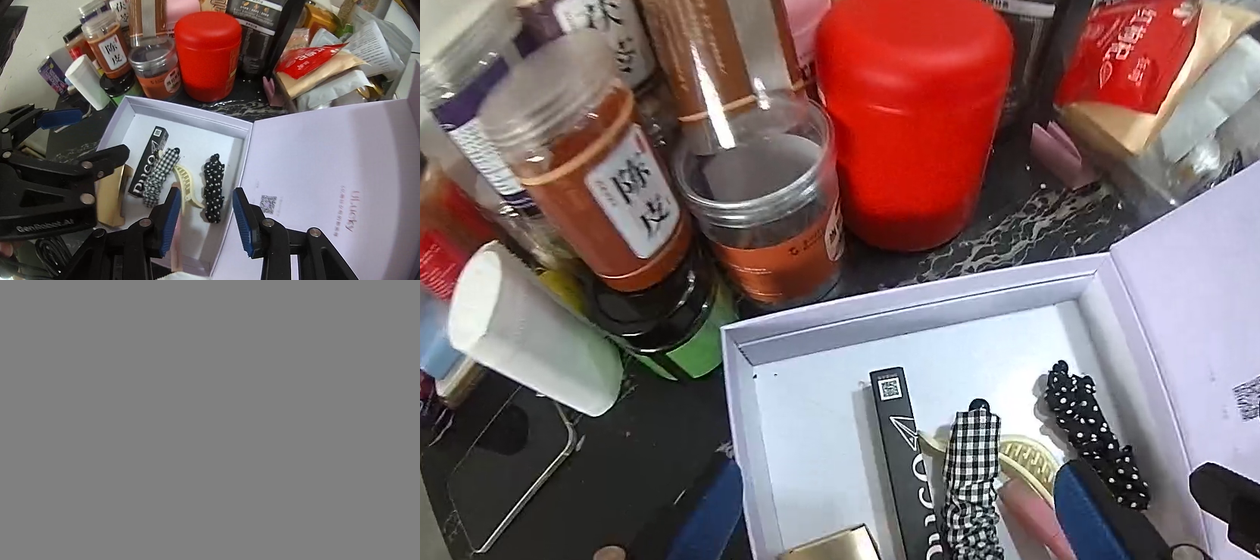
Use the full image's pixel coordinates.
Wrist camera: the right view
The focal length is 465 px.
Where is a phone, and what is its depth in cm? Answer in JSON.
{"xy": [510, 472], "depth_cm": 23.5}
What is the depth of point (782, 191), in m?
0.20
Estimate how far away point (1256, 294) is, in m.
0.18
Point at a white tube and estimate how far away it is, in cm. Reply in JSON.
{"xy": [531, 328], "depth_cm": 17.8}
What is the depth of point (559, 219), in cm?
15.1
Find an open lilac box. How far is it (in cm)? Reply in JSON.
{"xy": [745, 413], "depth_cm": 23.1}
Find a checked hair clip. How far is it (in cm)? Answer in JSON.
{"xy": [972, 497], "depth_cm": 21.3}
